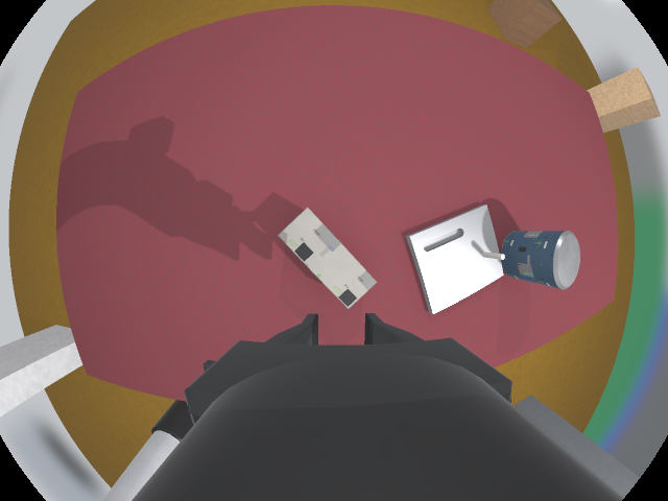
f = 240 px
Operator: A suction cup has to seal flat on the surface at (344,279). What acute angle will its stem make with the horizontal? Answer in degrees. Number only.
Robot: 90
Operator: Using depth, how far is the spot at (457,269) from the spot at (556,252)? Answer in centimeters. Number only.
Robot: 13
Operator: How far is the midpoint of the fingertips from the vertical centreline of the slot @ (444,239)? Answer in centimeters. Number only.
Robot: 15
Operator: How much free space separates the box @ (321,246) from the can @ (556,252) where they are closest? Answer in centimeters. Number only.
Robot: 21
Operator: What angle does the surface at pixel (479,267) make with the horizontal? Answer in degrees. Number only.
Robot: 0
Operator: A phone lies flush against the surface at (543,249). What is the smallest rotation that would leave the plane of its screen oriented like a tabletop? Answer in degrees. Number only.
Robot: 90
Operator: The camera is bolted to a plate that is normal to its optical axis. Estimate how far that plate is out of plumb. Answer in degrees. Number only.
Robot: 85
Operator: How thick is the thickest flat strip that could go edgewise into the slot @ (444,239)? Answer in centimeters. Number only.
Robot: 1
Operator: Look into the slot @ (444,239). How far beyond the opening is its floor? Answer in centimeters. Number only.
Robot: 1
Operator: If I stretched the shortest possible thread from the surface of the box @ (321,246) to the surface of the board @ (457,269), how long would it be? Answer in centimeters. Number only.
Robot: 6
